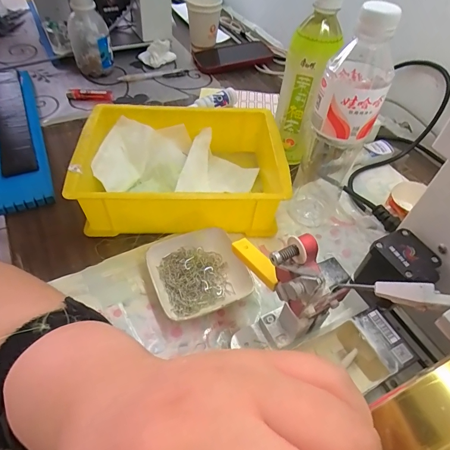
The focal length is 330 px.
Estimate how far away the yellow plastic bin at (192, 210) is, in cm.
42.7
